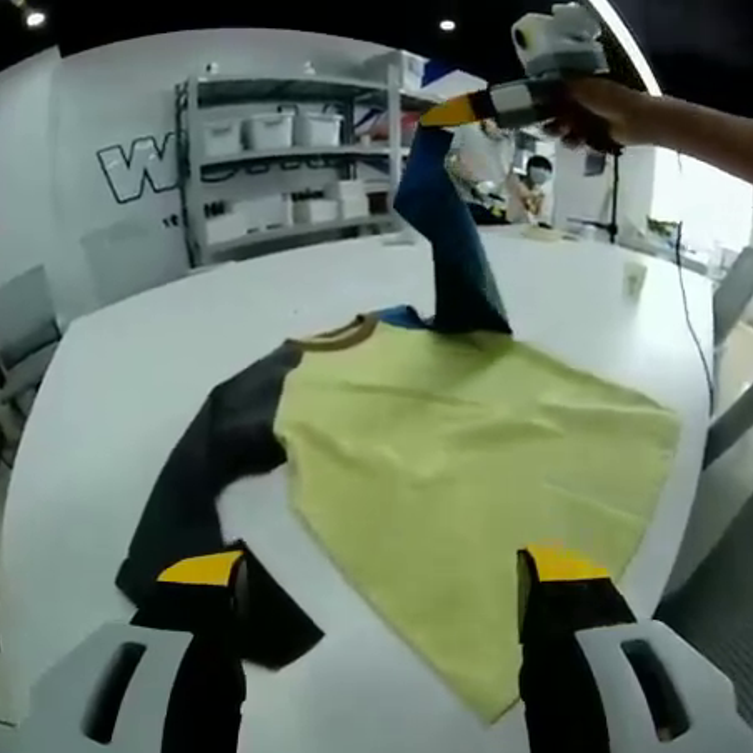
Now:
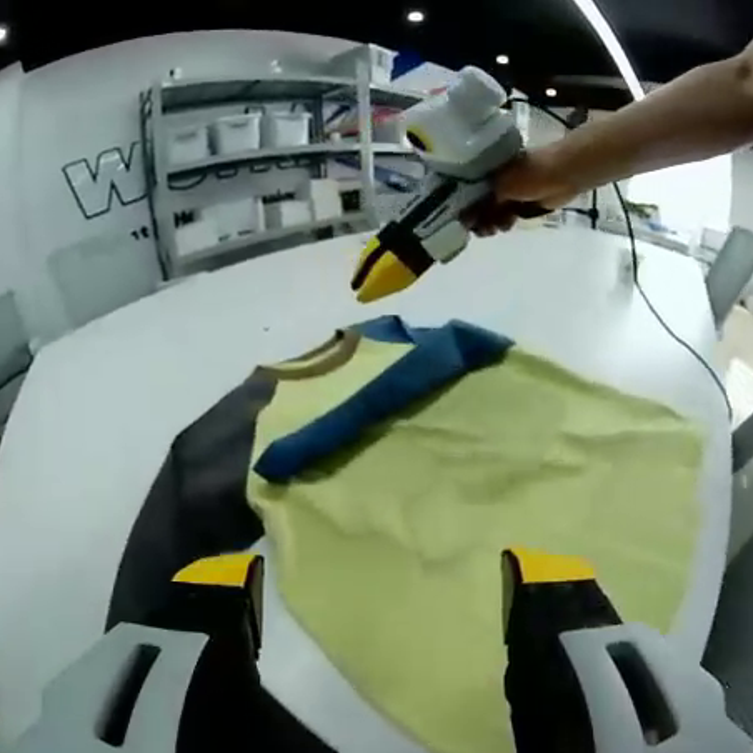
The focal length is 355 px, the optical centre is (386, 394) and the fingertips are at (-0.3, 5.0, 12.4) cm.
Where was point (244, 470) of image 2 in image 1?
[271, 416]
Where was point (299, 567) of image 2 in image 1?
[312, 485]
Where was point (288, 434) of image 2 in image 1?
[311, 391]
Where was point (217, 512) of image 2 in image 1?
[247, 442]
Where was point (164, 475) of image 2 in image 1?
[202, 415]
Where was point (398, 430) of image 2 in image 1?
[406, 394]
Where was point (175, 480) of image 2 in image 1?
[212, 418]
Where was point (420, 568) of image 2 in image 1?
[415, 494]
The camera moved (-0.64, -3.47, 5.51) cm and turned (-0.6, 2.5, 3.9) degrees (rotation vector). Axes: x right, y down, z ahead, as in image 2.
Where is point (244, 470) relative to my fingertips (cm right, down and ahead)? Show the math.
In image 1: (271, 416)
Lens distortion: too large to triangulate
Depth ≈ 25.3 cm
Right of the camera ≈ -10.9 cm
Down from the camera ≈ 5.8 cm
From the fingertips = (right, down, depth) - fingertips = (-10.9, 5.8, 25.3) - (-0.3, 5.0, 12.4) = (-10.6, 0.8, 12.9) cm
Between the fingers? no
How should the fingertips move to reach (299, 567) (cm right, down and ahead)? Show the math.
In image 1: (312, 485)
Lens distortion: too large to triangulate
Depth ≈ 18.8 cm
Right of the camera ≈ -5.2 cm
Down from the camera ≈ 10.2 cm
From the fingertips = (right, down, depth) - fingertips = (-5.2, 10.2, 18.8) - (-0.3, 5.0, 12.4) = (-4.9, 5.2, 6.4) cm
Between the fingers? no
